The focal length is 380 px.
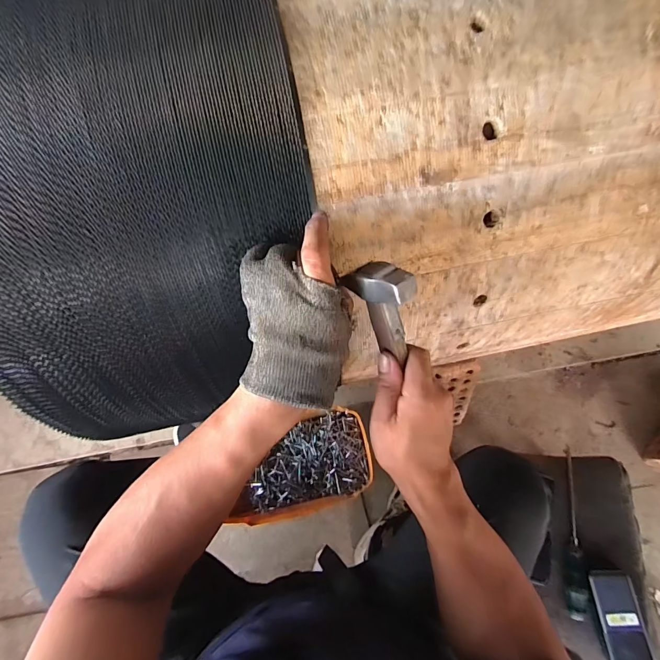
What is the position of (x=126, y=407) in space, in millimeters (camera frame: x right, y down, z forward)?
(-245, 93, 459)

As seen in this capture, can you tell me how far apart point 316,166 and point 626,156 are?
1.014 feet

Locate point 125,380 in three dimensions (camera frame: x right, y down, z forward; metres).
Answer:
(-0.225, 0.055, 0.418)

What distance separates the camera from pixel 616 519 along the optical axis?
2.018 ft

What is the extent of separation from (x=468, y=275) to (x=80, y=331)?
0.398m

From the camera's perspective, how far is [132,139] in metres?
0.317

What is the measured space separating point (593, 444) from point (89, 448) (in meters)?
1.223

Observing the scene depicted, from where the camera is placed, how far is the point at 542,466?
669 millimetres

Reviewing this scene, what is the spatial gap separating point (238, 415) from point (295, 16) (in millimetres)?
352

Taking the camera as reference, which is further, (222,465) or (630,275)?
(630,275)

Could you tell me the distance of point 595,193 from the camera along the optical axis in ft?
1.281

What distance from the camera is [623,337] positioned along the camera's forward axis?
979 mm

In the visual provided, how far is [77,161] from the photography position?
315 mm

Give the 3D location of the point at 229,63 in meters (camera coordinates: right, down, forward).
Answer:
(-0.086, -0.227, 0.323)

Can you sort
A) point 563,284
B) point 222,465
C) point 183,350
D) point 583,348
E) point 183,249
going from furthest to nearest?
point 583,348 → point 563,284 → point 183,350 → point 183,249 → point 222,465

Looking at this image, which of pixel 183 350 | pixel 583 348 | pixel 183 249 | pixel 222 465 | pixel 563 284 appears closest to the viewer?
pixel 222 465

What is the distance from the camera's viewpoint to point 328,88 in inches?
13.15

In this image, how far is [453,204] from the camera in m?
0.373

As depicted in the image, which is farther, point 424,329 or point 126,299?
point 424,329

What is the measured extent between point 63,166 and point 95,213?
0.139 ft

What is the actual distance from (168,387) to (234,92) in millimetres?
307

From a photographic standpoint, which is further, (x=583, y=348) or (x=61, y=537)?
(x=583, y=348)

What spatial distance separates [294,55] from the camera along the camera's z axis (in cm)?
33.1
